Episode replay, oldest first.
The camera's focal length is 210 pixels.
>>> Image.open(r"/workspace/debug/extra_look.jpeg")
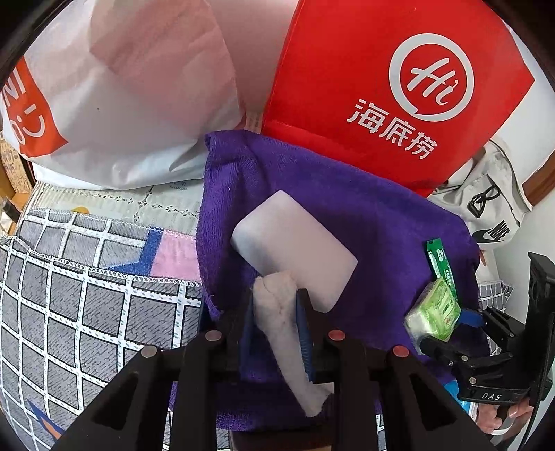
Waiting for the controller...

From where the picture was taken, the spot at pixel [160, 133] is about eleven centimetres away.
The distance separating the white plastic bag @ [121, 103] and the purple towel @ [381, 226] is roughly twenty-four centimetres.
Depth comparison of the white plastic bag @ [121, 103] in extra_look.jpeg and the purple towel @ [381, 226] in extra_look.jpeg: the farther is the purple towel.
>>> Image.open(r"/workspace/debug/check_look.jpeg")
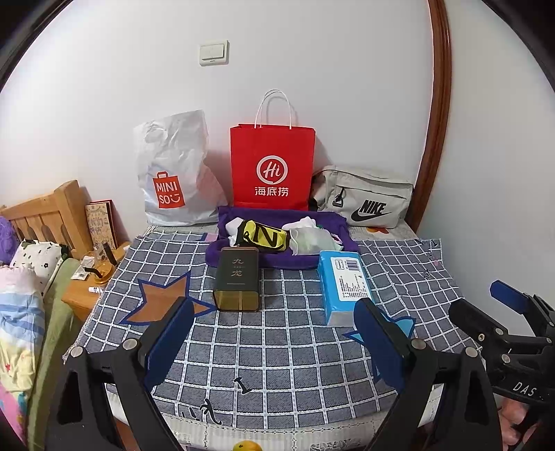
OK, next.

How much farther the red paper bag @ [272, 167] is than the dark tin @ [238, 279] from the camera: nineteen centimetres.
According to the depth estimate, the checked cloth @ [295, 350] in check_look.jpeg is thirty-two centimetres from the camera.
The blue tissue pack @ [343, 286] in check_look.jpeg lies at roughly thirty-seven centimetres from the camera.
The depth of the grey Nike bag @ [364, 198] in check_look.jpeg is sixty centimetres.
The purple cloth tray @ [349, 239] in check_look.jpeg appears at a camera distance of fifty-four centimetres.
